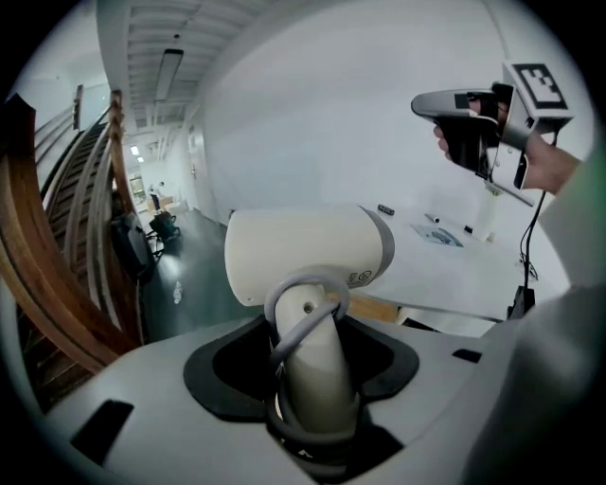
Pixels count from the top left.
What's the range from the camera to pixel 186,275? 122.3 cm
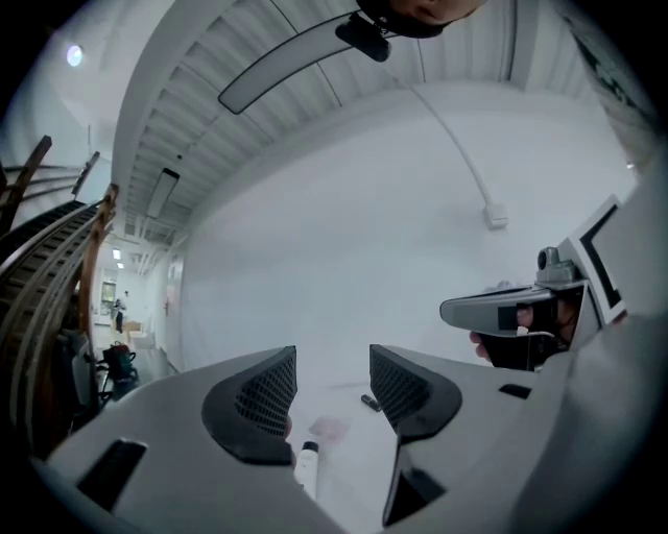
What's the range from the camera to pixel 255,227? 105.1 cm
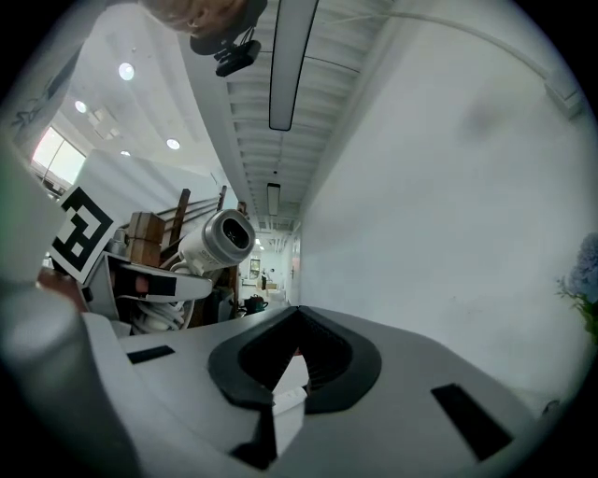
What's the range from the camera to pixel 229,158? 153.3 cm
